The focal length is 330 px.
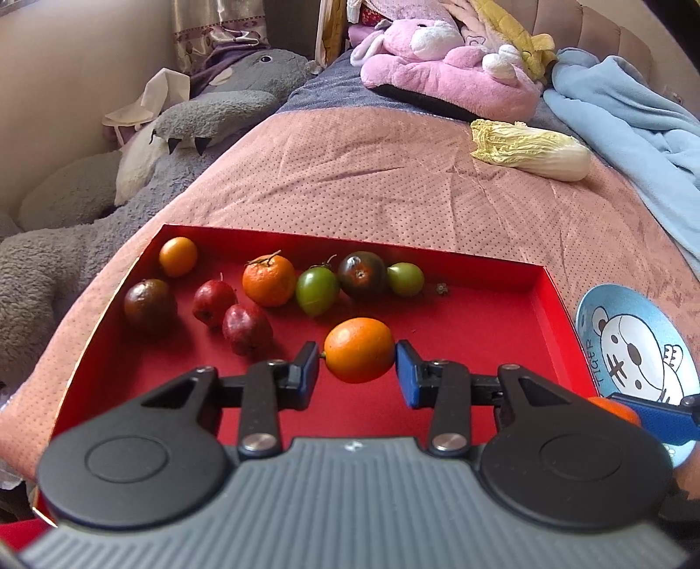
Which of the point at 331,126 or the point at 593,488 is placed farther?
the point at 331,126

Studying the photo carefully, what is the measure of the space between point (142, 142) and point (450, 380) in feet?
3.095

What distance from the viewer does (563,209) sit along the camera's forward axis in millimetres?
391

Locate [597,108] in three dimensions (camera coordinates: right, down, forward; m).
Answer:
(0.628, -0.417, 0.591)

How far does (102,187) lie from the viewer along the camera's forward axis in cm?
69.2

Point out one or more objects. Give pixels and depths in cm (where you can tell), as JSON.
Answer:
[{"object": "pink blanket", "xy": [350, 175], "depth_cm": 36.7}, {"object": "napa cabbage", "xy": [534, 151], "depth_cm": 42.4}, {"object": "red tray", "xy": [481, 272], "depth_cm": 26.5}, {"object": "smooth orange", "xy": [359, 350], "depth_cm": 13.8}, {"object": "light blue blanket", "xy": [635, 127]}]

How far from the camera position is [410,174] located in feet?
1.264

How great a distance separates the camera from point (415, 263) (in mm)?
262

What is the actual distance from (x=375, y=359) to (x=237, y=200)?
24.8 cm

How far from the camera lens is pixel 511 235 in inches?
13.10

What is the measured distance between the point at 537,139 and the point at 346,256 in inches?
15.22

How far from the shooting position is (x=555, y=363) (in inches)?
8.73

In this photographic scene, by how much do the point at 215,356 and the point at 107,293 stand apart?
137 mm

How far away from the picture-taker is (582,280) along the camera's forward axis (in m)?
0.302

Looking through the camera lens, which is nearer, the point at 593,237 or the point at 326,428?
the point at 326,428

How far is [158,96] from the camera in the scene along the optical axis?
826 millimetres

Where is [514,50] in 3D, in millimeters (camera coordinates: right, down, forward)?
(367, -507, 561)

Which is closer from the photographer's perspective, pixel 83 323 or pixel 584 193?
pixel 83 323
